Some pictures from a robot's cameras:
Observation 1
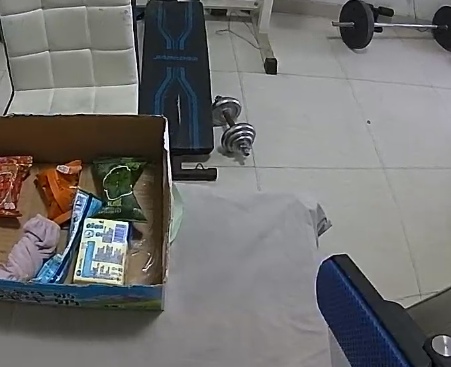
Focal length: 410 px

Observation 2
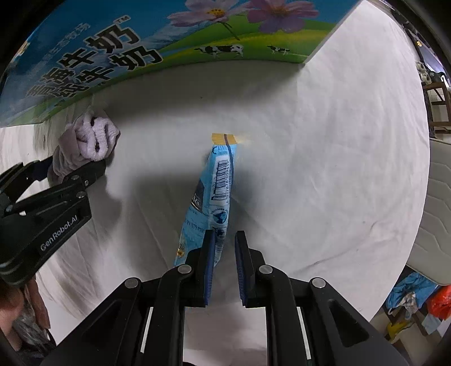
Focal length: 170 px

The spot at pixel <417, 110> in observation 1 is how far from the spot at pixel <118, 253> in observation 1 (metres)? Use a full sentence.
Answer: The real-world distance between the spot at pixel <118, 253> in observation 1 and the spot at pixel <417, 110> in observation 1 is approximately 2.01 metres.
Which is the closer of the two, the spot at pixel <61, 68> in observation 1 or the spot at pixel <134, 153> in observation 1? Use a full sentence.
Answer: Comparing how far the spot at pixel <61, 68> in observation 1 and the spot at pixel <134, 153> in observation 1 are from the camera, the nearer is the spot at pixel <134, 153> in observation 1.
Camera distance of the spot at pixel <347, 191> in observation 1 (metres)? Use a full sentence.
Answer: Measured from the camera, the spot at pixel <347, 191> in observation 1 is 1.68 metres away.
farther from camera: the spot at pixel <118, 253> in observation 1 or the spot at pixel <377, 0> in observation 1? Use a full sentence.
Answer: Comparing the spot at pixel <377, 0> in observation 1 and the spot at pixel <118, 253> in observation 1, the more distant object is the spot at pixel <377, 0> in observation 1.
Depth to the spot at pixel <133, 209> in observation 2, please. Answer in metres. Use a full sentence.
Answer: The estimated depth of the spot at pixel <133, 209> in observation 2 from the camera is 0.14 metres.
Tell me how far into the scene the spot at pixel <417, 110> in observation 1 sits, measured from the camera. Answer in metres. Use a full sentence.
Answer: The camera is separated from the spot at pixel <417, 110> in observation 1 by 2.07 metres.
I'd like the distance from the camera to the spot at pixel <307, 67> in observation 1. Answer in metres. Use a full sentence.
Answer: The spot at pixel <307, 67> in observation 1 has a depth from the camera of 2.14 metres.
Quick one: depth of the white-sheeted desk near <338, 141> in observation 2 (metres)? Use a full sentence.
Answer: The white-sheeted desk near <338, 141> in observation 2 sits 0.12 metres from the camera.
